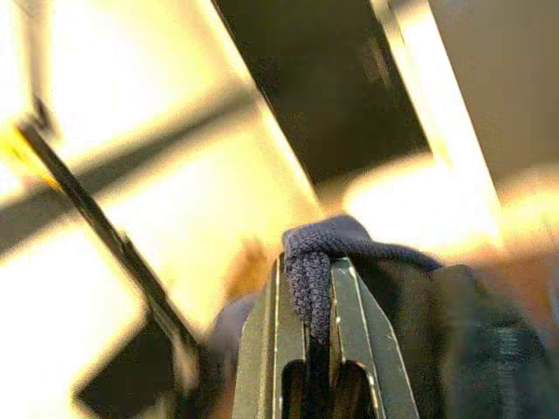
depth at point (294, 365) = 6.5 cm
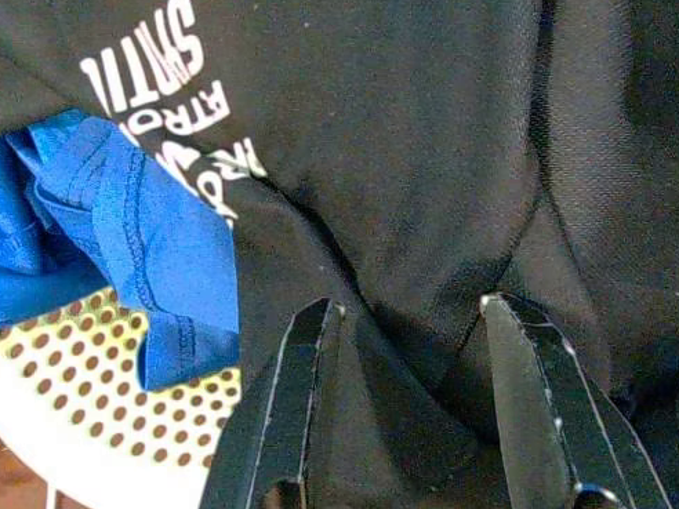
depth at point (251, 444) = 7.2 cm
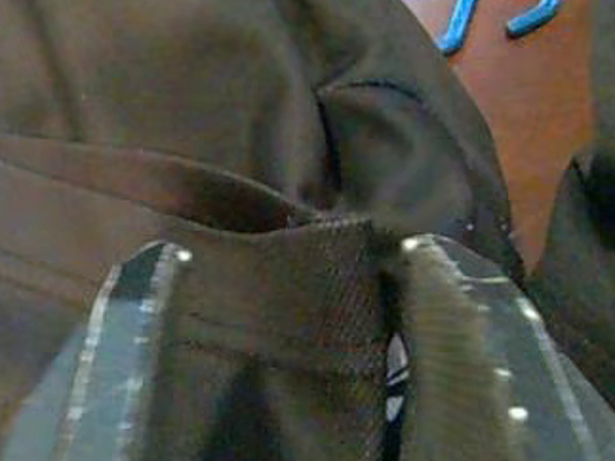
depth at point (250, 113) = 17.2 cm
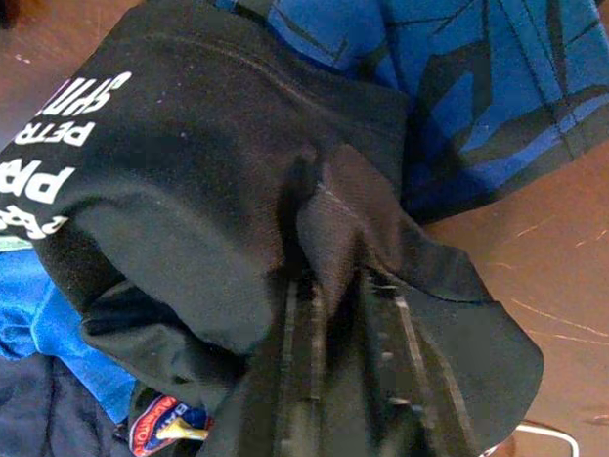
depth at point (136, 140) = 10.9 cm
